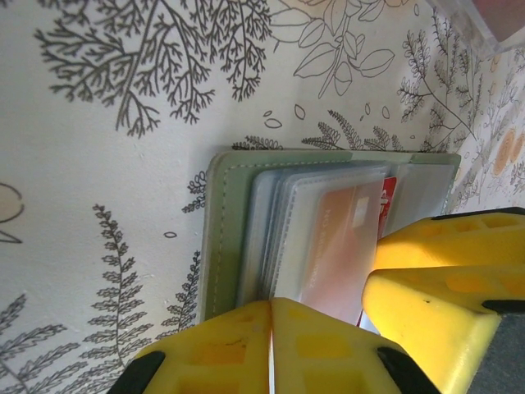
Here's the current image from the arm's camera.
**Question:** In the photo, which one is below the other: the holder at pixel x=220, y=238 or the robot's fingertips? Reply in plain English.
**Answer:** The robot's fingertips appear below the holder at pixel x=220, y=238 in the photo.

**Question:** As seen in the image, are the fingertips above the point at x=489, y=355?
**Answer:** Yes.

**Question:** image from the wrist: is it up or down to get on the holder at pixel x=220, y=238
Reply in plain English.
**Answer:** For pointing at the holder at pixel x=220, y=238, the required shift in the wrist image is up.

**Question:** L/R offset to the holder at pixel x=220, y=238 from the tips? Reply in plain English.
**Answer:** Measured left/right from the fingertips, the holder at pixel x=220, y=238 sits 0.013 meters left.

